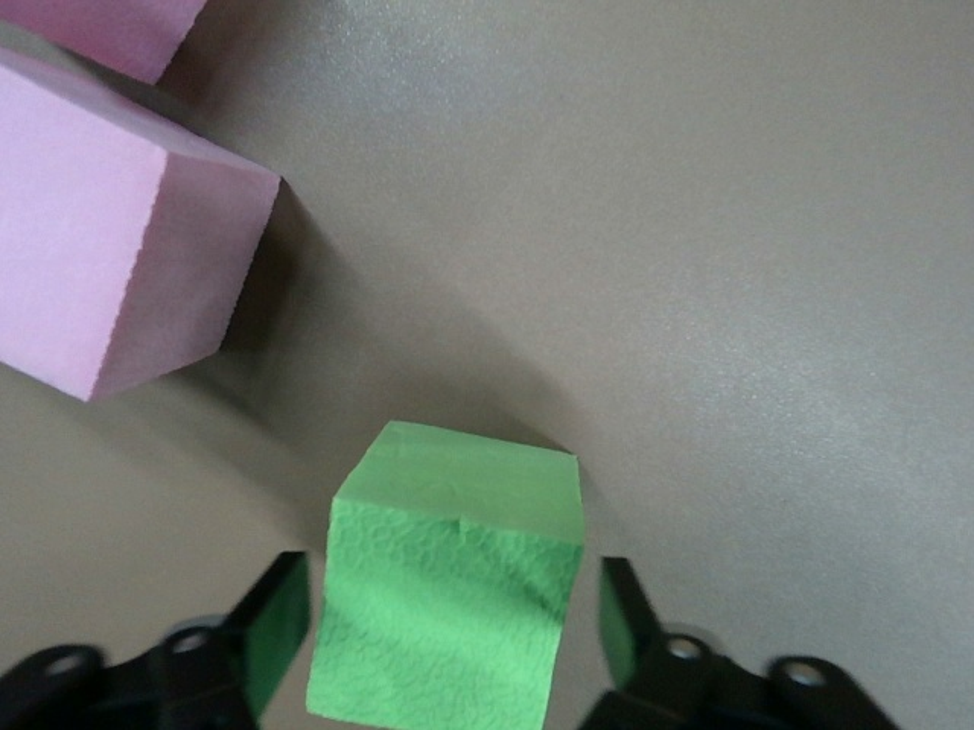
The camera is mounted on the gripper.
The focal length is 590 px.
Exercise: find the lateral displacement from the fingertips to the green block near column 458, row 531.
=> right 0.3 cm
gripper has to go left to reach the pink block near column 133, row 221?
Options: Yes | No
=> Yes
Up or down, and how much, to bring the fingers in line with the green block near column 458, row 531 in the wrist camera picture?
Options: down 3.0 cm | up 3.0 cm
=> up 3.0 cm
